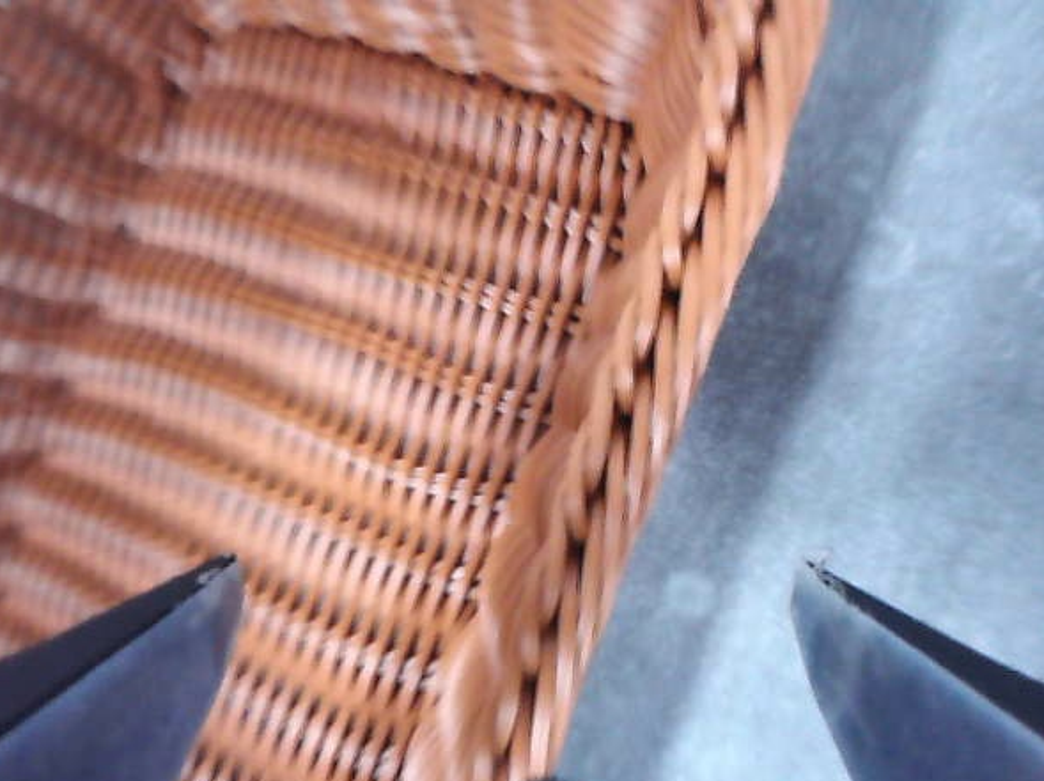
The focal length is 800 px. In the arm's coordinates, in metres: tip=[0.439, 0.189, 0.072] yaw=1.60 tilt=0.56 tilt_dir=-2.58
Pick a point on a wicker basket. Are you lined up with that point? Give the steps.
Wicker basket: pixel (346, 287)
Spot straight below the gripper: (534, 576)
Gap right in the picture ≈ -0.065 m
Gap up in the picture ≈ 0.067 m
Picture right, in the arm's axes = (cos(yaw), sin(yaw)) = (cos(1.60), sin(1.60)) = (-0.029, 1.000)
Picture up, in the arm's axes = (-sin(yaw), cos(yaw)) = (-1.000, -0.029)
Move = gap right × picture right + gap up × picture up = -0.065 × (-0.029, 1.000) + 0.067 × (-1.000, -0.029) = (-0.065, -0.067) m
Goal = tip + move = (0.439, 0.189) + (-0.065, -0.067) = (0.374, 0.122) m
Length of the move = √((-0.065)² + (-0.067)²) = 0.093 m
Lined up (within 0.02 m)? 0.093 ≥ 0.02, so no
